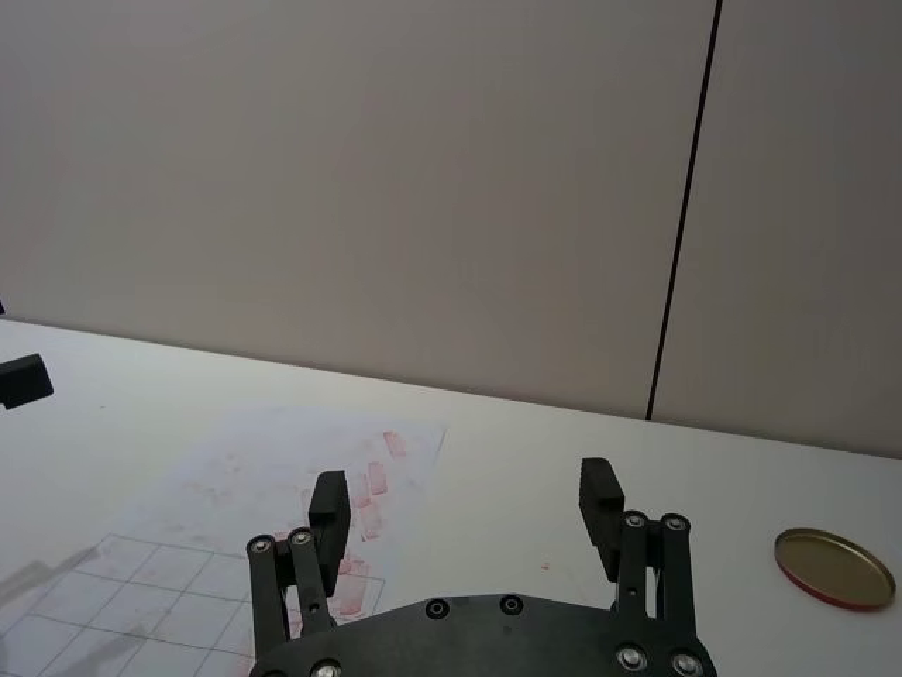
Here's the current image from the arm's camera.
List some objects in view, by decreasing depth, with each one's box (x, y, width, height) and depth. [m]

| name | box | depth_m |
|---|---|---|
| round gold metal lid | [775, 529, 121, 82] | 0.375 |
| white paper sheet | [0, 408, 444, 269] | 0.343 |

